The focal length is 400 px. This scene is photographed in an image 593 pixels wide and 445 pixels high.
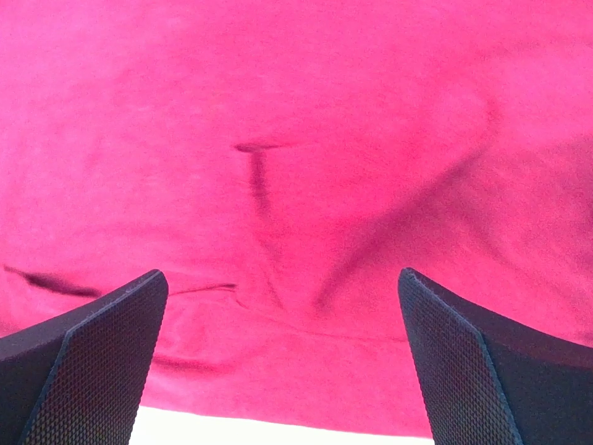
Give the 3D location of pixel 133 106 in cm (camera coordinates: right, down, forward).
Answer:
(-10.5, -7.4, 25.7)

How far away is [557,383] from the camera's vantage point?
59 mm

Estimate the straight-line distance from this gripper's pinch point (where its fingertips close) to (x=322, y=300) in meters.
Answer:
0.107

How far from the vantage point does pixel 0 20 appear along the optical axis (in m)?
0.273

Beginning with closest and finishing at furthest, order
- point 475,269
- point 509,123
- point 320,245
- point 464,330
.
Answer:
point 464,330, point 509,123, point 475,269, point 320,245

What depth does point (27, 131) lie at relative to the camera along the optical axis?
29.1 centimetres

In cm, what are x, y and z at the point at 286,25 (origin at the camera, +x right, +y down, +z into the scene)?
(-0.5, -10.5, 21.4)

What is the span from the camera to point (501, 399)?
75 mm

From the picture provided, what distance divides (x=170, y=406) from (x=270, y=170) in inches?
8.29

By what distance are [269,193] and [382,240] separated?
0.072 m

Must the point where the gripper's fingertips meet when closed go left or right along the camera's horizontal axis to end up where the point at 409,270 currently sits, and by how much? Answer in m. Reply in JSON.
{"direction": "right", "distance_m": 0.046}

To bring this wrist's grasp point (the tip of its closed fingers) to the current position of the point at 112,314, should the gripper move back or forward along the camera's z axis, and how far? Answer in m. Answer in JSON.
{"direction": "back", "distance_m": 0.043}

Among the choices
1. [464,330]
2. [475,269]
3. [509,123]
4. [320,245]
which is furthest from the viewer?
[320,245]

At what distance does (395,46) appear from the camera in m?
0.199

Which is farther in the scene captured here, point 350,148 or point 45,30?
point 45,30

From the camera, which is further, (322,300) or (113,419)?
(322,300)

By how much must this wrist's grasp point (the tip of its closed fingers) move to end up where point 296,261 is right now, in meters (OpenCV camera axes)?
(0.006, 0.003, 0.099)

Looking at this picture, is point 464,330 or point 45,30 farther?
point 45,30

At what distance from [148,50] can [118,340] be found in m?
0.195

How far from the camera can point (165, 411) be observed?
0.323 metres

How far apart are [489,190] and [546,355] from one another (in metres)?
0.149

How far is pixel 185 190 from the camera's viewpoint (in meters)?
0.261

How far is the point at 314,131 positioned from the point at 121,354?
6.05 inches

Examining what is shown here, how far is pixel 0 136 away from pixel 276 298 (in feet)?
0.797

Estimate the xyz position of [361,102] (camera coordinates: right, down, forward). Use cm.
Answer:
(3.4, -6.3, 21.2)

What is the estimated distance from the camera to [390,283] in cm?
23.4

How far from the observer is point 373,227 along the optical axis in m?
0.228
